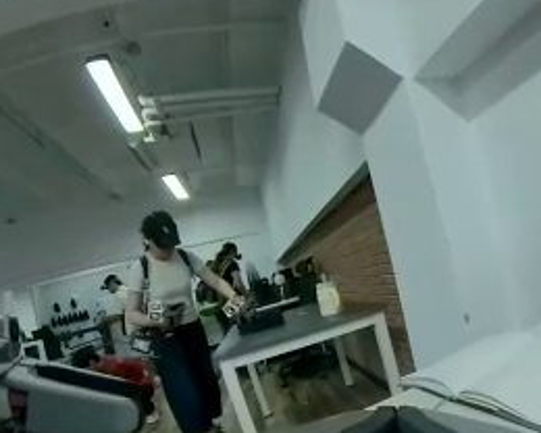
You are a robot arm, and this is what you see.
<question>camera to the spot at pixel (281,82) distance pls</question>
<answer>308.8 cm.</answer>
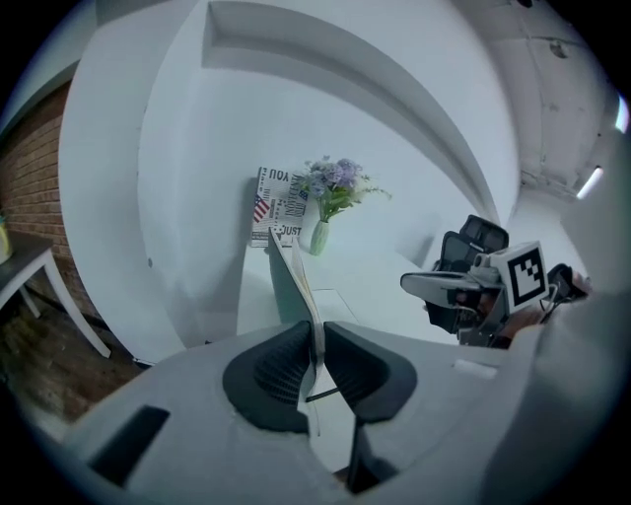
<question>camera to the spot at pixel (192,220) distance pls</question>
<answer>42.4 cm.</answer>
